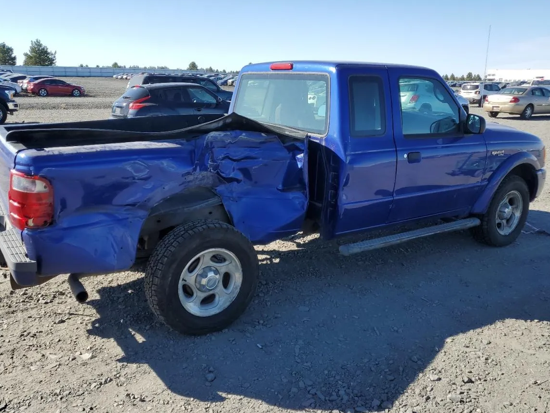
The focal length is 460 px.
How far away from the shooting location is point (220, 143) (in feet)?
11.0

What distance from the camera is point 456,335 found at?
11.9ft

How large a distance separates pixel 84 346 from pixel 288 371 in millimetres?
1484

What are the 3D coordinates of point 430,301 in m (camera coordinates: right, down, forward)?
(1.41, 0.86, 4.15)

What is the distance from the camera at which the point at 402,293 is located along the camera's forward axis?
4281 millimetres

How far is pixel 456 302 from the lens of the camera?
4.16 meters

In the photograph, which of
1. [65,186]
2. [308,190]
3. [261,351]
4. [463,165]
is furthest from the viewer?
[463,165]

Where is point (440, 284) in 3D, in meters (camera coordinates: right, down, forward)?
(1.62, 0.77, 4.49)

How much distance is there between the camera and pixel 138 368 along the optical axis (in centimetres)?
306

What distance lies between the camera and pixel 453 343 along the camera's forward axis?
3.51 m

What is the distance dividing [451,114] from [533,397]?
9.21 ft

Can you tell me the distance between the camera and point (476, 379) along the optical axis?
3.10m

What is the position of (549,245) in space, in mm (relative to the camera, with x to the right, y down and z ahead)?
(3343, 473, 5626)

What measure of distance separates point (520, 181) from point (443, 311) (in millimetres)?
2392

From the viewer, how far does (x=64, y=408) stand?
2.67 meters

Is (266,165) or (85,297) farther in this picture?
(266,165)

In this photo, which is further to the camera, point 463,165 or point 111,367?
point 463,165

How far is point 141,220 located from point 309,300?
5.60ft

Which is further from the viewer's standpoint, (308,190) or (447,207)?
(447,207)

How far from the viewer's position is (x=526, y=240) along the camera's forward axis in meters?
5.81

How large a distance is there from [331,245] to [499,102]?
1948 cm

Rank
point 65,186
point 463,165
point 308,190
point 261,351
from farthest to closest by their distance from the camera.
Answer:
1. point 463,165
2. point 308,190
3. point 261,351
4. point 65,186

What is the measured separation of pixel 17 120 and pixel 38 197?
54.2ft
